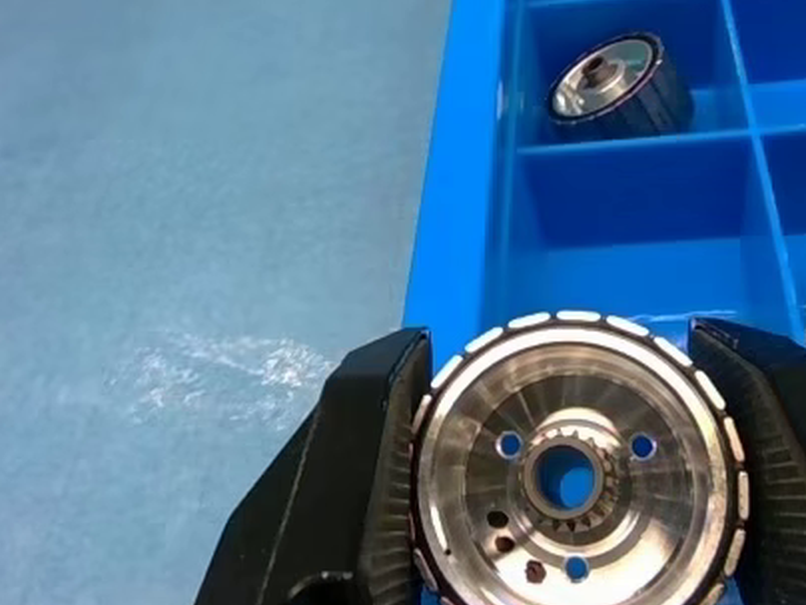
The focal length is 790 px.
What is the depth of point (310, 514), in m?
0.069
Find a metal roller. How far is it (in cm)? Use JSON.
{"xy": [521, 480], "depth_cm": 9.0}
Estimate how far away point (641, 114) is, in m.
0.194
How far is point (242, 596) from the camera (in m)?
0.062
